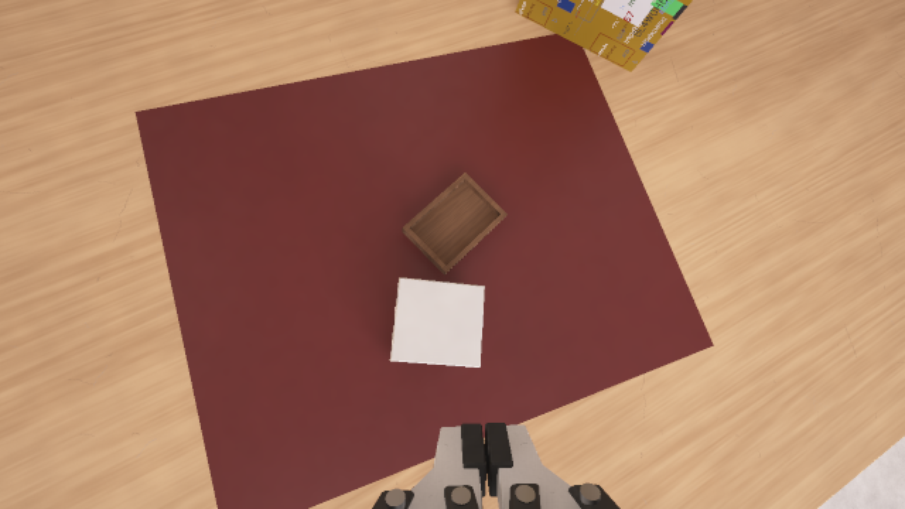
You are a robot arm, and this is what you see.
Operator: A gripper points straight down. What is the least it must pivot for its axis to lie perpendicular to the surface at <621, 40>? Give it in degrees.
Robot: Roughly 90 degrees
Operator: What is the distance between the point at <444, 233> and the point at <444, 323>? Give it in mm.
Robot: Roughly 92 mm
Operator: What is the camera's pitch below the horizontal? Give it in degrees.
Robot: Roughly 74 degrees
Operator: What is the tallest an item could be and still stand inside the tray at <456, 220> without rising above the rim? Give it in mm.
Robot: Roughly 8 mm
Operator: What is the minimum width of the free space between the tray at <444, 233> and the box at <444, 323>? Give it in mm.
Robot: Roughly 15 mm
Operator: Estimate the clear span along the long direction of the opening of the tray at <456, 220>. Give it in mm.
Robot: Roughly 66 mm
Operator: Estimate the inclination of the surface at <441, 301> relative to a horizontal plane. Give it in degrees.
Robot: Roughly 0 degrees
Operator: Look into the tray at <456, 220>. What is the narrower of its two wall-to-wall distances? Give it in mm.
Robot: Roughly 43 mm
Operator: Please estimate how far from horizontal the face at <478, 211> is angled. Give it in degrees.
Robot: Roughly 1 degree
